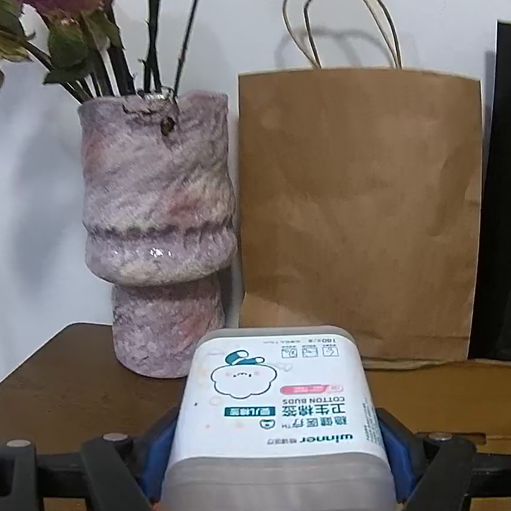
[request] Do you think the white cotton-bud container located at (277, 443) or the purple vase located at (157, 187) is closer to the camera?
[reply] the white cotton-bud container
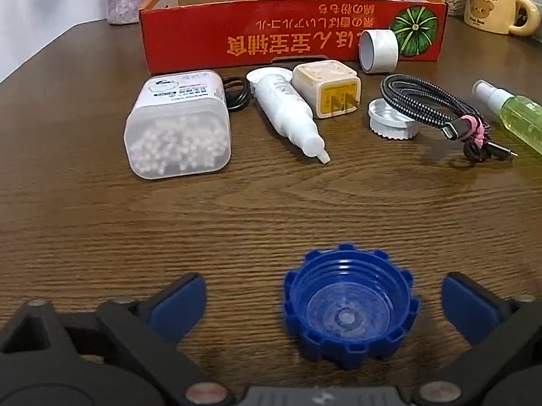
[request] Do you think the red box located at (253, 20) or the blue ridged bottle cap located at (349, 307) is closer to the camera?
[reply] the blue ridged bottle cap
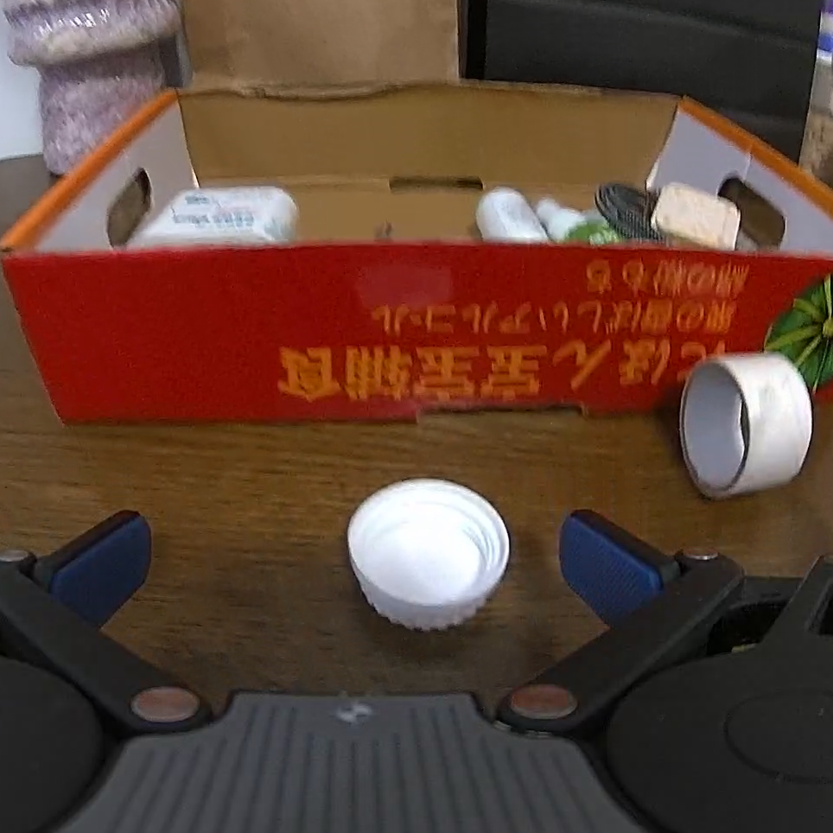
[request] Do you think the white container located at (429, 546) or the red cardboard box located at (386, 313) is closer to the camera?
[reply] the white container
